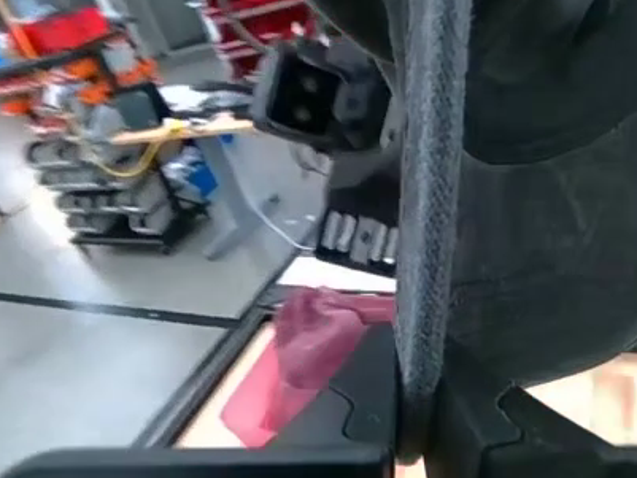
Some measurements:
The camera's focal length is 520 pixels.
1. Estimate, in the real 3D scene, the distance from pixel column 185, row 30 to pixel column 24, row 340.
About 344.3 cm
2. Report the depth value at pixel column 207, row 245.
About 329.2 cm
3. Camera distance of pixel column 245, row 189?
About 328.3 cm
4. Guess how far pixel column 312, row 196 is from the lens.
About 341.4 cm
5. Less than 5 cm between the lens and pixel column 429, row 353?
No
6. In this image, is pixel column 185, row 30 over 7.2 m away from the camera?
No
